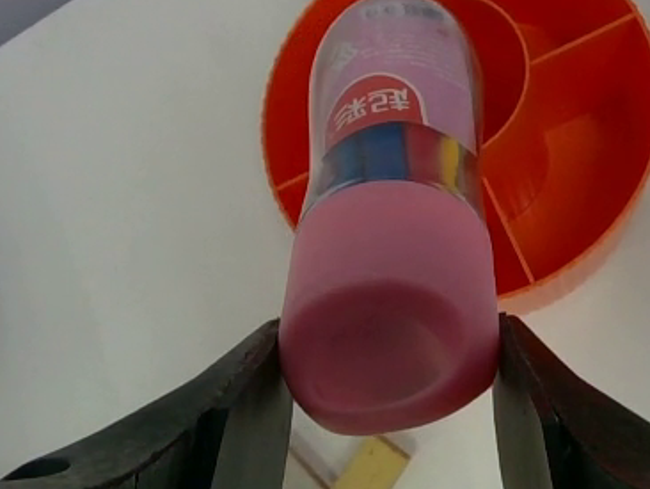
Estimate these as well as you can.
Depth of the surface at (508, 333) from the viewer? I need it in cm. ~13cm.
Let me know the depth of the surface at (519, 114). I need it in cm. ~22cm.
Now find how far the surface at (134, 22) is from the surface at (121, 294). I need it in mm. ~163mm.
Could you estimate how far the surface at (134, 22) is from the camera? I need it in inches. ~17in.
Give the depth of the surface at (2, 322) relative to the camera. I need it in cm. ~42cm.
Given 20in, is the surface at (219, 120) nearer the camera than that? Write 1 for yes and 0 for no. 1
